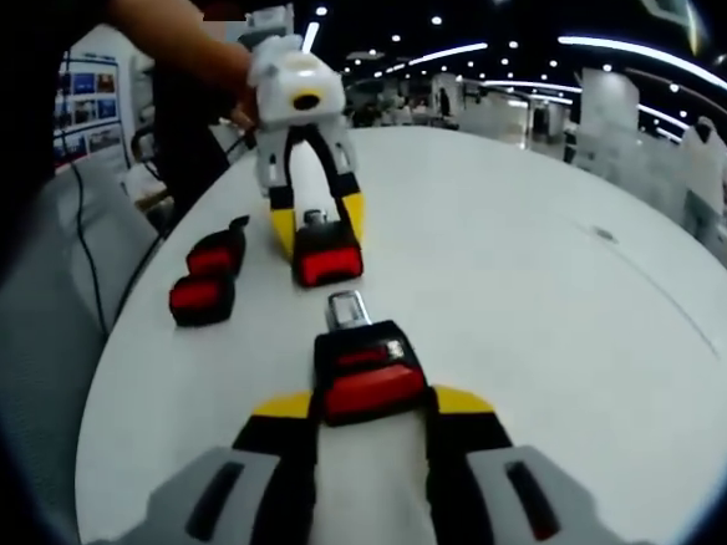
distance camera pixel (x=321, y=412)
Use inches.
Approximately 3.9 inches.
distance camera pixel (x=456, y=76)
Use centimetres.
Approximately 421.0 centimetres.
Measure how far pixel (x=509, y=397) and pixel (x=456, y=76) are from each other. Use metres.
Approximately 6.215 metres.
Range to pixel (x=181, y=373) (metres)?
Approximately 0.136 metres.
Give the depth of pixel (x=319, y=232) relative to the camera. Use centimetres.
Approximately 21.9 centimetres.
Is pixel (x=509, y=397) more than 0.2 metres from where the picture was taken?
No.
